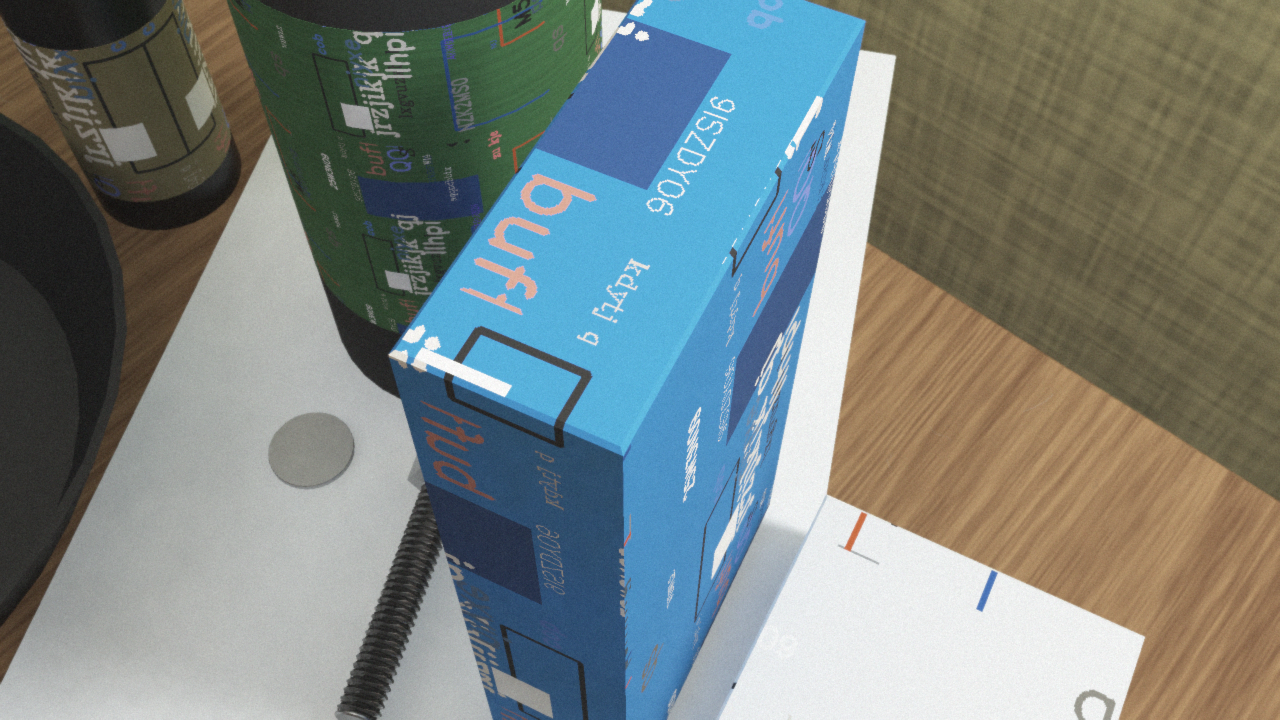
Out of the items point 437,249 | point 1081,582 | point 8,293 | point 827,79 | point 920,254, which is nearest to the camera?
point 827,79

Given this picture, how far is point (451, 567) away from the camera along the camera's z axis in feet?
0.832

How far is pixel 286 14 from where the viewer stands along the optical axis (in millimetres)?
275

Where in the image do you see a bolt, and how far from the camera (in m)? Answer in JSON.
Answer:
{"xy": [394, 611], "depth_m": 0.353}

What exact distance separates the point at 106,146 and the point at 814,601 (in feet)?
0.836

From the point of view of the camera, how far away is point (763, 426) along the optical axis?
1.005 feet

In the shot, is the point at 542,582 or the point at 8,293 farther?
the point at 8,293

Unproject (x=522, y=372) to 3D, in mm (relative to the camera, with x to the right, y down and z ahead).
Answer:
(-17, 2, 188)

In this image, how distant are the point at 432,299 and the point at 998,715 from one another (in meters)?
0.202

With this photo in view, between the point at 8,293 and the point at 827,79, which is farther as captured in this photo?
the point at 8,293

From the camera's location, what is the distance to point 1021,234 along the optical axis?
702 millimetres

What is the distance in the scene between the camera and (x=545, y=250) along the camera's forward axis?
20.0 centimetres

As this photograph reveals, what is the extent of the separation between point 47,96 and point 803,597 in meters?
0.267

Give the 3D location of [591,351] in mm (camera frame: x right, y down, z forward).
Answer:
(-7, -1, 190)

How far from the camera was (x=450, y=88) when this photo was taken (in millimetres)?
288

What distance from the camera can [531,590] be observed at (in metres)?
0.243

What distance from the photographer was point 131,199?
0.429m

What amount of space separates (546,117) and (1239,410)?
501 millimetres
